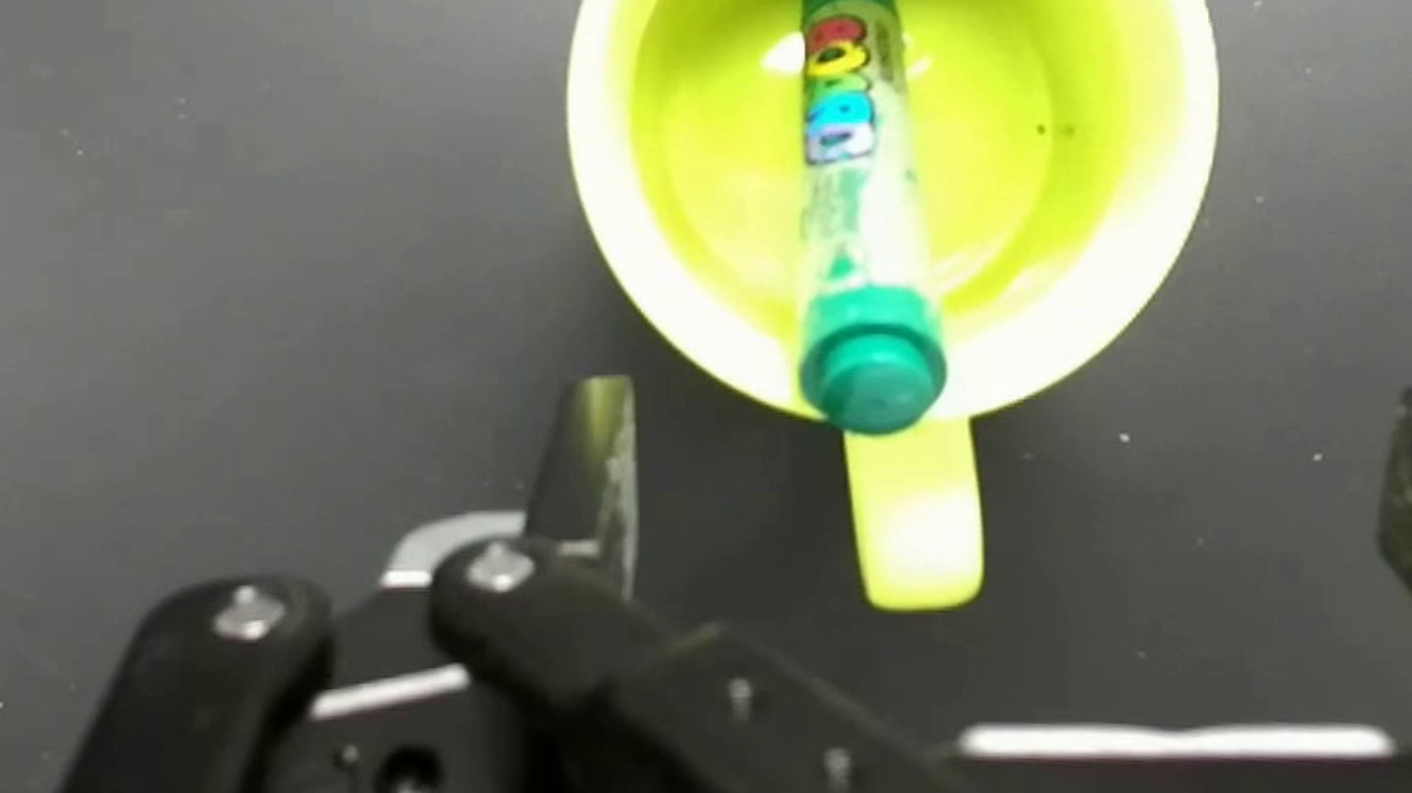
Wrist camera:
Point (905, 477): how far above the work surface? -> 0.081 m.
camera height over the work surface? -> 0.285 m.
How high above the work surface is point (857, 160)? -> 0.081 m.
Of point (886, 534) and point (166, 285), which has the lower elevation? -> Point (166, 285).
